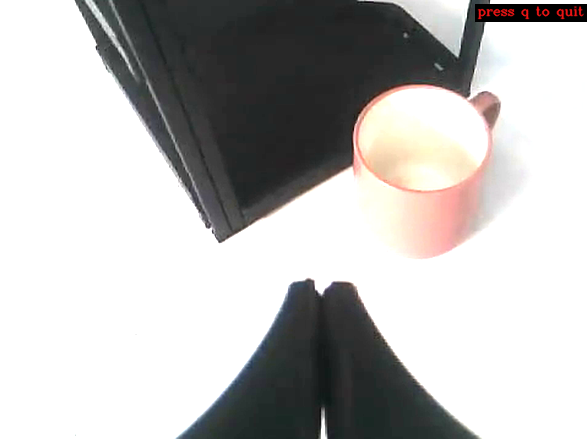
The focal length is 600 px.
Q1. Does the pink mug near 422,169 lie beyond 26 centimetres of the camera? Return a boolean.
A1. True

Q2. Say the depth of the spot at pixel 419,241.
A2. About 38.0 centimetres

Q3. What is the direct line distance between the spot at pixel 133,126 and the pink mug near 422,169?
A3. About 23.8 centimetres

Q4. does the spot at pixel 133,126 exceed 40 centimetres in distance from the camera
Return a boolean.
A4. True

